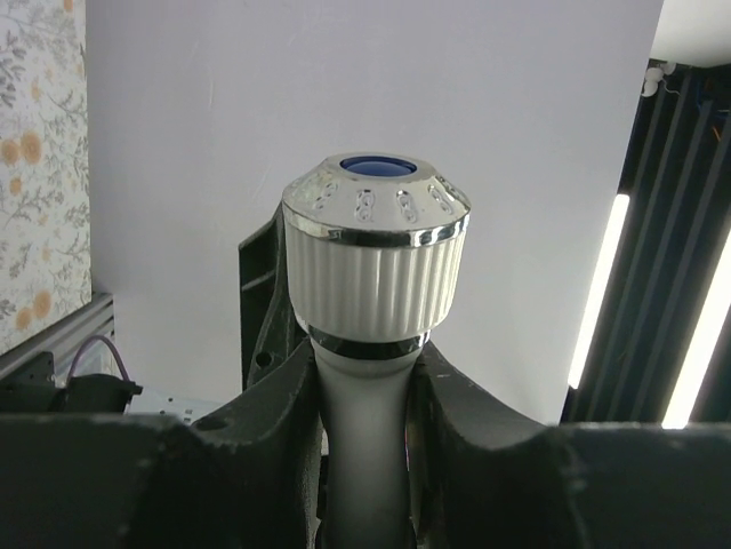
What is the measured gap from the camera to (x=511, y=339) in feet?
3.03

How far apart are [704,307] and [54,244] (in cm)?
222.5

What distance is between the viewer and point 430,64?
75.6 cm

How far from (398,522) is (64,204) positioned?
2.286ft

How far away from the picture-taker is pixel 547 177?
2.735ft

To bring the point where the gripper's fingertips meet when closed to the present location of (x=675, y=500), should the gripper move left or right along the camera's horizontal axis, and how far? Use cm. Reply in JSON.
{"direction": "right", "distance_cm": 2.4}

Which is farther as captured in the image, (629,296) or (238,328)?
(629,296)

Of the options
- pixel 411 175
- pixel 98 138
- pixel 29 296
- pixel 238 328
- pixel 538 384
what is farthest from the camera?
pixel 538 384

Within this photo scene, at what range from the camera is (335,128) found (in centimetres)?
76.9

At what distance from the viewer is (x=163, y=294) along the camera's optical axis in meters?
0.81

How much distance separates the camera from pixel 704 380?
177.3 cm

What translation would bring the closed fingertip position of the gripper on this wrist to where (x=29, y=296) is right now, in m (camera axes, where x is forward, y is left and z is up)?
(0.413, 0.434, -0.007)

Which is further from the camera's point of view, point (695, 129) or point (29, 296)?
point (695, 129)

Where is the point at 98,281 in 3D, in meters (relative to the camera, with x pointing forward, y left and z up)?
(0.794, 0.490, -0.011)

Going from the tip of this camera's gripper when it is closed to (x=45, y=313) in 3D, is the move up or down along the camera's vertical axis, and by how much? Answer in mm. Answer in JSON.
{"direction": "down", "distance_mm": 32}

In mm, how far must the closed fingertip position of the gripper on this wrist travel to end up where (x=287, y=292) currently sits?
66

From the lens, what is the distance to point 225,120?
0.74 m

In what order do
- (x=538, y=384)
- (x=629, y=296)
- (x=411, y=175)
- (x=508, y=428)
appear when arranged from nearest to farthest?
(x=508, y=428) → (x=411, y=175) → (x=538, y=384) → (x=629, y=296)

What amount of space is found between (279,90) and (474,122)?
34.2 centimetres

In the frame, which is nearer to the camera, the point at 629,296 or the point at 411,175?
the point at 411,175

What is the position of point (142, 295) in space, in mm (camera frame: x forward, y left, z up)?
(811, 420, -36)

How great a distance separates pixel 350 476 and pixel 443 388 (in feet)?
0.11

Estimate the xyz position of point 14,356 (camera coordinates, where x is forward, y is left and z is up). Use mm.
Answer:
(541, 438, -98)

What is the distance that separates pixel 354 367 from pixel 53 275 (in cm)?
67.2

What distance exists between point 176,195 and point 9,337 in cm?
33.3

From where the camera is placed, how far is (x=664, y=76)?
2.11 m

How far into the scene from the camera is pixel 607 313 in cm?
241.1
